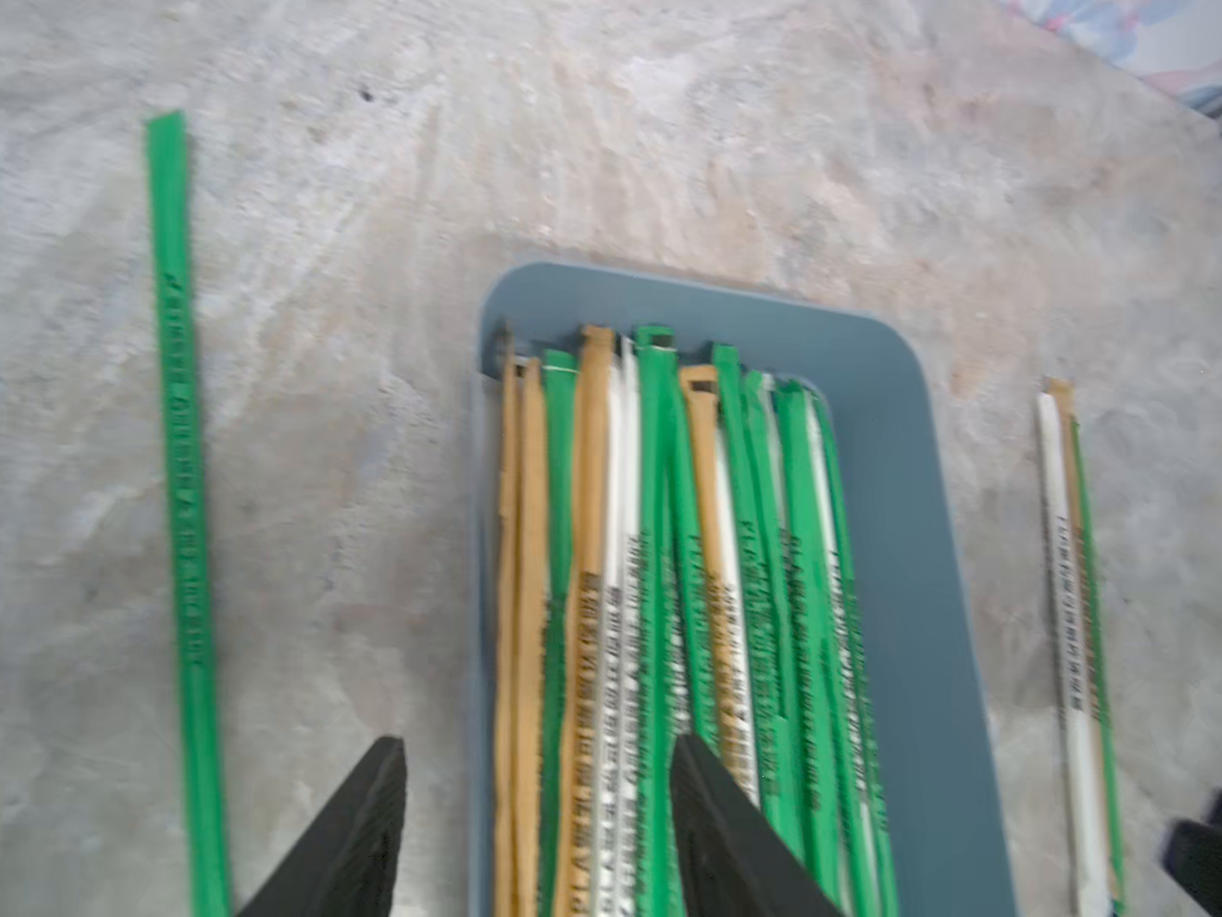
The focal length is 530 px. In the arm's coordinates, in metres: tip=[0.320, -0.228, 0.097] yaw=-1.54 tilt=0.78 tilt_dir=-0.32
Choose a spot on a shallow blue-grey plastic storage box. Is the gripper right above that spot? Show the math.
Shallow blue-grey plastic storage box: pixel (835, 347)
Going straight down, the gripper lands at: (463, 687)
Offset right in the picture ≈ 0.149 m
Offset up in the picture ≈ 0.121 m
Picture right, in the arm's axes = (cos(yaw), sin(yaw)) = (cos(-1.54), sin(-1.54)) = (0.031, -1.000)
Picture up, in the arm's axes = (-sin(yaw), cos(yaw)) = (1.000, 0.031)
Move = offset right * picture right + offset up * picture up = 0.149 * (0.031, -1.000) + 0.121 * (1.000, 0.031) = (0.126, -0.145) m
Target = tip + move = (0.320, -0.228) + (0.126, -0.145) = (0.446, -0.373) m
Distance to move = sqrt(0.126^2 + (-0.145)^2) = 0.192 m
Lined up (within 0.02 m)? 0.192 >= 0.02, so no
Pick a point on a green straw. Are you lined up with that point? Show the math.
Green straw: pixel (166, 130)
Going straight down, the gripper lands at: (463, 687)
Offset right in the picture ≈ -0.106 m
Offset up in the picture ≈ 0.166 m
Picture right, in the arm's axes = (cos(yaw), sin(yaw)) = (cos(-1.54), sin(-1.54)) = (0.031, -1.000)
Picture up, in the arm's axes = (-sin(yaw), cos(yaw)) = (1.000, 0.031)
Move = offset right * picture right + offset up * picture up = -0.106 * (0.031, -1.000) + 0.166 * (1.000, 0.031) = (0.163, 0.111) m
Target = tip + move = (0.320, -0.228) + (0.163, 0.111) = (0.483, -0.117) m
Distance to move = sqrt(0.163^2 + 0.111^2) = 0.197 m
Lined up (within 0.02 m)? 0.197 >= 0.02, so no
